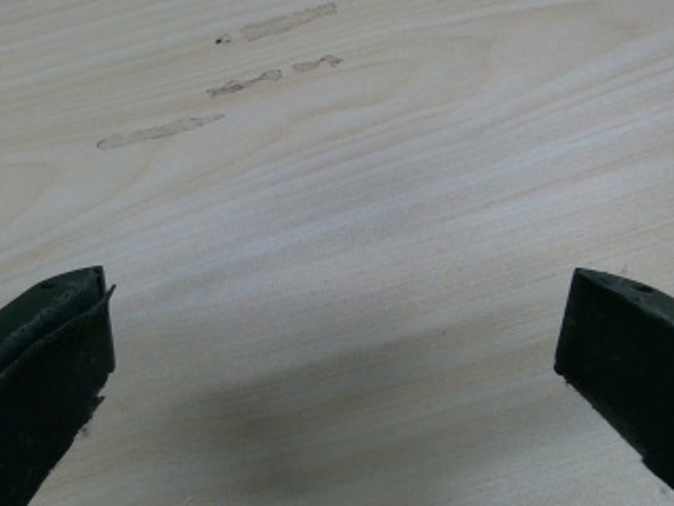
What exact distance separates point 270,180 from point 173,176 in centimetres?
3.5

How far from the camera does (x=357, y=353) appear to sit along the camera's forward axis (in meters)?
0.14

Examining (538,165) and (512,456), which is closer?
(512,456)

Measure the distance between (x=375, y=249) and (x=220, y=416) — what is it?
2.75 inches

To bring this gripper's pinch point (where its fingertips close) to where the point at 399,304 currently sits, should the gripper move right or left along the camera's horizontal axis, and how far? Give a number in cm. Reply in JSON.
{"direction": "right", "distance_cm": 2.0}

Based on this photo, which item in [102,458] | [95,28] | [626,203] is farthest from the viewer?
[95,28]

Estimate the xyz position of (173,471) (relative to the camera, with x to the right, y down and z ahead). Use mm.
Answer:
(-46, 62, 125)

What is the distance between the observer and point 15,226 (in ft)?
0.49

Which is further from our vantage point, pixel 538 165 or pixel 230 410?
pixel 538 165

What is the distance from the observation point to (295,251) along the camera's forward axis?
0.486 feet

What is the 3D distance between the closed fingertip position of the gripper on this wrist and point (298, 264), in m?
0.04

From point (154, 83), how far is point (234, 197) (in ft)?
0.20

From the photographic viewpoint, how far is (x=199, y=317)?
140 millimetres

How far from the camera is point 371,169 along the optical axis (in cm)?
15.9

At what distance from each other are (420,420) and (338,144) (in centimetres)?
9.4

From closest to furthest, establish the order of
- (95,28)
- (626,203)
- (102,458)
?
(102,458) → (626,203) → (95,28)

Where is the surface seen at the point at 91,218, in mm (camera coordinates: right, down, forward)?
(-85, -12, 150)

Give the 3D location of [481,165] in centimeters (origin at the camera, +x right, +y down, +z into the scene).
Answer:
(4.8, -3.0, 16.0)

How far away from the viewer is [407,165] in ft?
0.52

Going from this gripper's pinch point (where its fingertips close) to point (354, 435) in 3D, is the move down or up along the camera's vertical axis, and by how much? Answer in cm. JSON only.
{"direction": "down", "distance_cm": 4.5}

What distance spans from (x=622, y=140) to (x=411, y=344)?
0.337 feet

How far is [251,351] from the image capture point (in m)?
0.14

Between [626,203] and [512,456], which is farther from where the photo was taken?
[626,203]

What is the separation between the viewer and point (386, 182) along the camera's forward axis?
6.20 inches

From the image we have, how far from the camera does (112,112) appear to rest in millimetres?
165

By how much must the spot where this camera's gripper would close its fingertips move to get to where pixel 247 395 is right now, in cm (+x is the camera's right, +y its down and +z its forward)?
(-2.6, 3.6, 2.0)

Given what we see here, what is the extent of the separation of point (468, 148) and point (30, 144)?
0.525 feet
